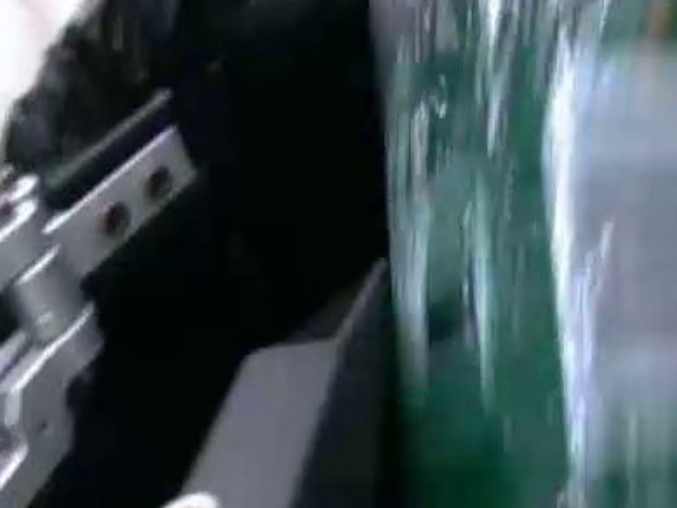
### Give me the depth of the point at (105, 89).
184 mm

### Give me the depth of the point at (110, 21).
183 mm

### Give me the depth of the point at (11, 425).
161 mm

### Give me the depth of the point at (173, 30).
181 mm

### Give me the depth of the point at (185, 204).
189 mm

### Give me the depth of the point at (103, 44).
184 mm

